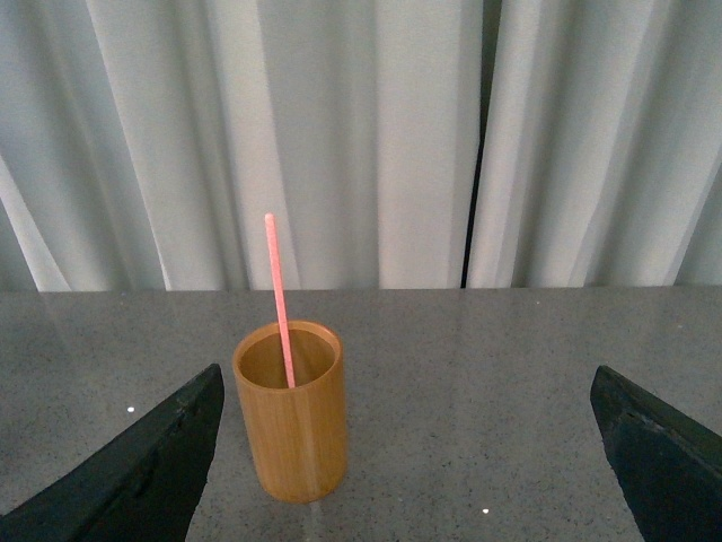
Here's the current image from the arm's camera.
Operator: how far away is the point at (376, 518) from the camera in this shot
Tell me briefly.
Robot: 0.356 meters.
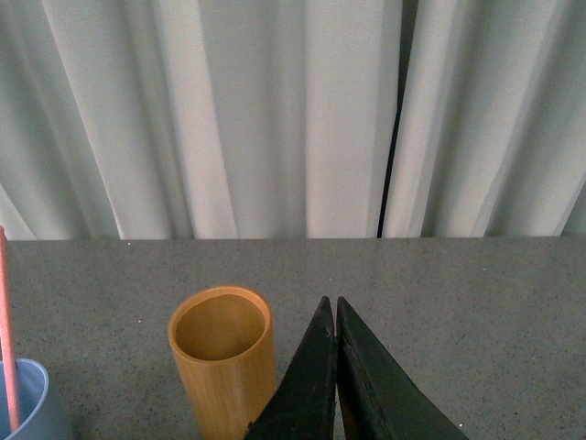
Operator: how far away is the point at (362, 67) from the camera in this shot
Tell me briefly.
Robot: 0.455 meters.
